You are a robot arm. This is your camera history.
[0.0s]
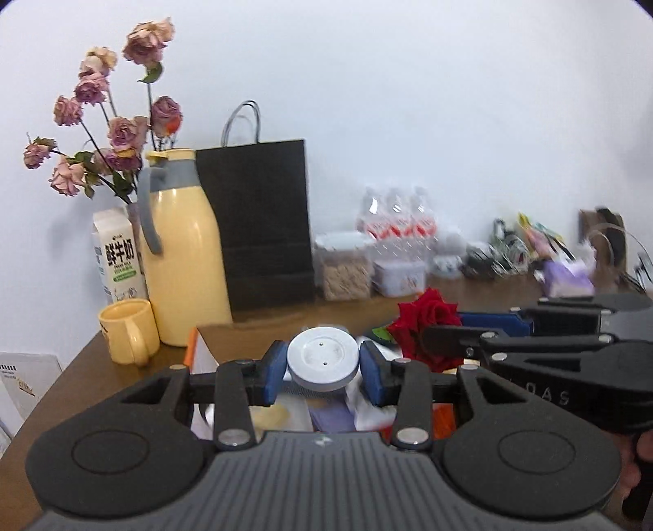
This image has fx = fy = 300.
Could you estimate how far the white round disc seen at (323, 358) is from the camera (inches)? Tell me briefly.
5.7 in, roughly.
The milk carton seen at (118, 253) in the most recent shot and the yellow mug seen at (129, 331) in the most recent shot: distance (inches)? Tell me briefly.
Somewhere around 7.6 in.
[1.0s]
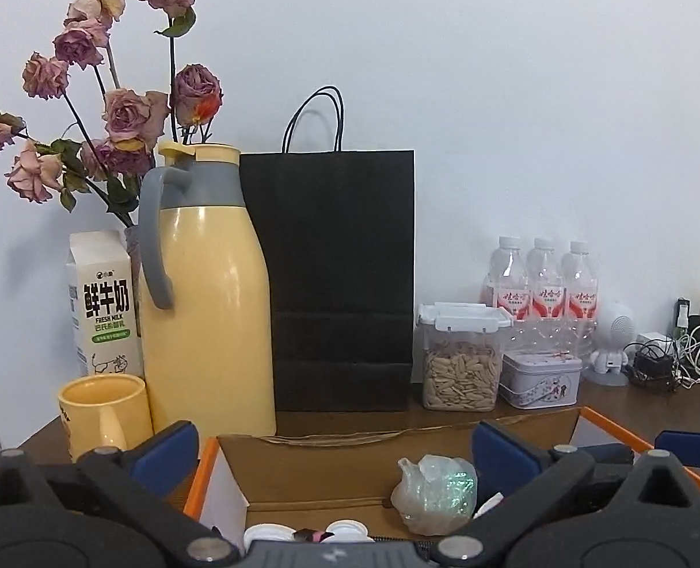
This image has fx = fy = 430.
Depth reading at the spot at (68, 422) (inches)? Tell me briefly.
Maybe 12.8 in.
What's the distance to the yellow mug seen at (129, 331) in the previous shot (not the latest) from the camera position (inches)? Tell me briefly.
Depth: 14.1 in.
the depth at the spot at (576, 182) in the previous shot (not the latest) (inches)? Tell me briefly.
The camera is 32.2 in from the spot at (576, 182) in the previous shot (not the latest).
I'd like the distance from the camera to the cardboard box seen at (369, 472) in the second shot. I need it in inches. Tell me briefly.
12.5 in, roughly.
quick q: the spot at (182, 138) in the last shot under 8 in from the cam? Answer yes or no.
No
